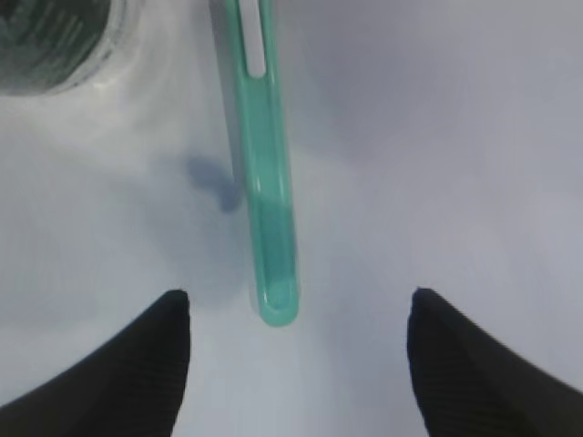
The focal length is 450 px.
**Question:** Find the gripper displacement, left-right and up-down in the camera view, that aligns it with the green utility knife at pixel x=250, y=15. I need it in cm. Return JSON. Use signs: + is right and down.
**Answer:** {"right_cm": -1.6, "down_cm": -8.0}

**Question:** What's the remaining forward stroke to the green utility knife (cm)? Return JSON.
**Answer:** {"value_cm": 5.5}

